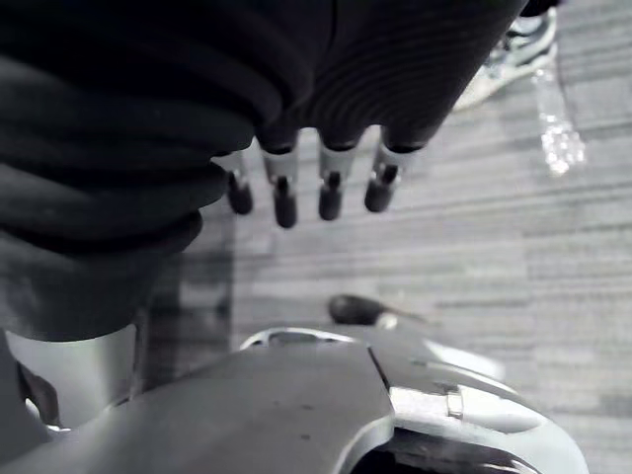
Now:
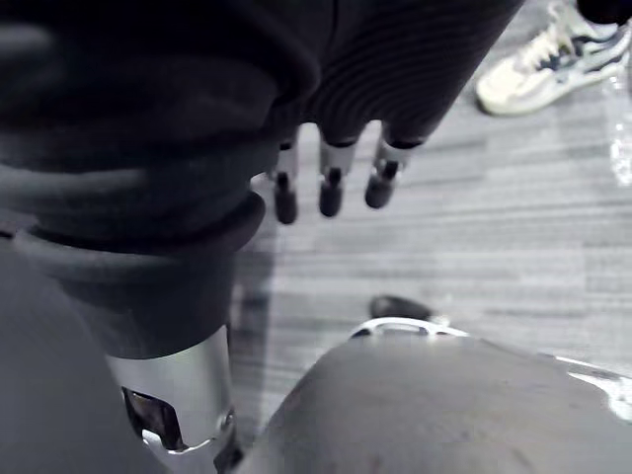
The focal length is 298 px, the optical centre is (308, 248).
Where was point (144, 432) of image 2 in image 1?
on the gripper
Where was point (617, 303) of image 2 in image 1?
[557, 289]
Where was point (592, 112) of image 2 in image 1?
[527, 104]
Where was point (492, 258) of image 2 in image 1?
[439, 252]
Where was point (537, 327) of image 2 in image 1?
[484, 317]
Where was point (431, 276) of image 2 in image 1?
[383, 274]
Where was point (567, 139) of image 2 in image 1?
[505, 132]
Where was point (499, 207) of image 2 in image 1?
[443, 203]
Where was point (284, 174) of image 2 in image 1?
on the gripper
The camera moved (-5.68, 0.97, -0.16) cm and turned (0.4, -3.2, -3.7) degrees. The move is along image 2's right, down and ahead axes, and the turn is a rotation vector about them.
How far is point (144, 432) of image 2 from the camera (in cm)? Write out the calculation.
In image 1: it moves with the camera, so can't triangulate
Depth ≈ 7.5 cm
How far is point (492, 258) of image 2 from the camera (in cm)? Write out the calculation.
In image 1: (439, 252)
Lens distortion: small
Without the rotation = (439, 252) rotated by (-0.4, 3.2, 3.7) degrees = (459, 263)
Shift in x = 459 − 492 = -33 px
Pixels from centre = 459 − 308 = 151 px
Depth = (focal length × move right − pixels from centre × move ahead) ÷ shift = (298 × (-5.68) − 151 × (-0.16)) ÷ (-33) = (-1692.64 − (-24.16)) ÷ (-33) = -1668.48 ÷ (-33) = 50.6 cm
